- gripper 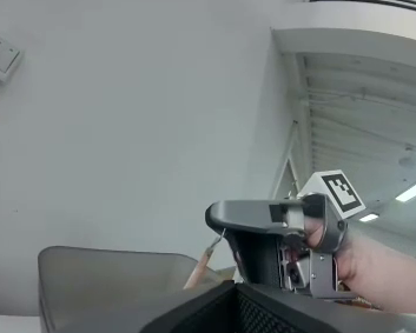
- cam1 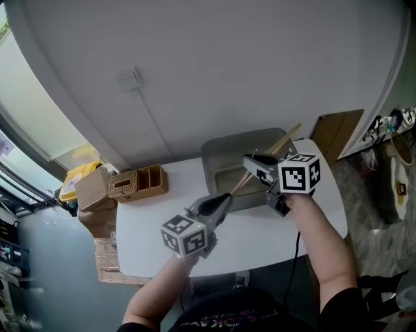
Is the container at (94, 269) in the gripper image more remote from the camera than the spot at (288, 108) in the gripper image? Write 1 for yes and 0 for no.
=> 0
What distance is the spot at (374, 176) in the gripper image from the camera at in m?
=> 2.29m.
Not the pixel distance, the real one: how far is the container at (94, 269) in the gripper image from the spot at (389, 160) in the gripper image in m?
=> 3.15m.
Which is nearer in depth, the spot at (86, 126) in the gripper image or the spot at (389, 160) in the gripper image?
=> The spot at (86, 126) in the gripper image.
